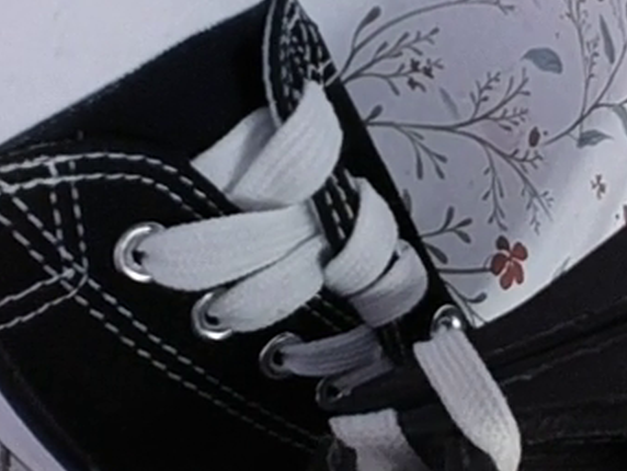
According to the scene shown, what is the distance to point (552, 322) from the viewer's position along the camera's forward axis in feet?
0.307

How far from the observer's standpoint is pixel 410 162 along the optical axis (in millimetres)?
172

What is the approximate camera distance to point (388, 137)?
16.8 centimetres

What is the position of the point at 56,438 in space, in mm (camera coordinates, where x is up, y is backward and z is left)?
(-31, -88, 39)

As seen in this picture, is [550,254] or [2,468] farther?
[550,254]

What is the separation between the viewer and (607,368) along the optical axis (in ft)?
0.279

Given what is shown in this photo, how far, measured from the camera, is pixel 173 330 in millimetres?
96

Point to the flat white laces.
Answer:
(276, 148)

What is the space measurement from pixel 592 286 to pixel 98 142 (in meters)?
0.078

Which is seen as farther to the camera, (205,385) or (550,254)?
(550,254)

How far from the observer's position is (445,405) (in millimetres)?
92

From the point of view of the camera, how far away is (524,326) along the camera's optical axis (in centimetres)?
9.6

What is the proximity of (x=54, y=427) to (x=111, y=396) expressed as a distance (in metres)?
0.010

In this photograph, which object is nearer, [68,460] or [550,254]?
[68,460]

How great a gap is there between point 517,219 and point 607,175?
0.069 meters

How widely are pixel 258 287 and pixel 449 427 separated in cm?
3.6

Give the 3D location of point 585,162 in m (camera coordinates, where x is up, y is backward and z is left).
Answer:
(0.027, -0.227, -0.106)

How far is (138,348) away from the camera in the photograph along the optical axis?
9.3cm
